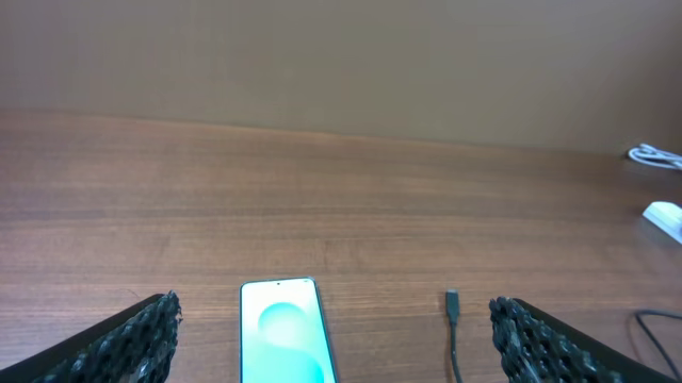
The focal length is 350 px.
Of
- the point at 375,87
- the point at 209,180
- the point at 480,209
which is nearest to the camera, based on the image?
the point at 209,180

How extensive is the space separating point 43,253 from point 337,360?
286 millimetres

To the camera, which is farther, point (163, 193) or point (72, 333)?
point (163, 193)

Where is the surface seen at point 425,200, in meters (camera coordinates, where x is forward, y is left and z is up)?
(0.490, -0.119, -0.011)

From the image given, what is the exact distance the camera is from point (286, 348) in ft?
0.880

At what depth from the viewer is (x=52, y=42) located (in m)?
0.479

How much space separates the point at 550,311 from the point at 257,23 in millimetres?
524

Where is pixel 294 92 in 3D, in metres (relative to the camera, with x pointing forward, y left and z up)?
(0.572, 0.078, 0.167)

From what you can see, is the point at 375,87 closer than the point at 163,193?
No

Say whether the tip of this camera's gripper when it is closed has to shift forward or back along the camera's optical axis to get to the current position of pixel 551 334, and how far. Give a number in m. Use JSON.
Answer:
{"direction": "back", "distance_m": 0.018}

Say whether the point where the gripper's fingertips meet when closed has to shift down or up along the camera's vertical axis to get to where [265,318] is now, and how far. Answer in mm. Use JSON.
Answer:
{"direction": "down", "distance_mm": 72}

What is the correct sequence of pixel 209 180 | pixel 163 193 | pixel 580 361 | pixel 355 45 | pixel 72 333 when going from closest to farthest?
pixel 580 361 < pixel 72 333 < pixel 163 193 < pixel 209 180 < pixel 355 45

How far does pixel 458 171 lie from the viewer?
575 mm

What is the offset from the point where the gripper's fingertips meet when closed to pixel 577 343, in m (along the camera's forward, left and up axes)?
(-0.025, -0.049, 0.003)

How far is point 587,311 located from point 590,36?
1.591 feet

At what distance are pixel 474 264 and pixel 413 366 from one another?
159 mm

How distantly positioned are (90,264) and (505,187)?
21.91 inches

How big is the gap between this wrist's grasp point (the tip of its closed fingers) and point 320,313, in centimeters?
21.8

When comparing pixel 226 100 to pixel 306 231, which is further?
pixel 226 100

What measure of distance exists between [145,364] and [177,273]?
0.261m

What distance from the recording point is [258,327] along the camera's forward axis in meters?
0.281

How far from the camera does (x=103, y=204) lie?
1.256 feet

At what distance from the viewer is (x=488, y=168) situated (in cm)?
60.4

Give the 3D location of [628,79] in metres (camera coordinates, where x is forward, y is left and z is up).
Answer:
(0.648, -0.544, 0.216)

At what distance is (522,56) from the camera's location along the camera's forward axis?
1.942ft

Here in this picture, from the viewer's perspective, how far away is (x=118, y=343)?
0.241 ft

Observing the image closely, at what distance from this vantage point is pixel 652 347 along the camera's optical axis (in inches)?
13.24
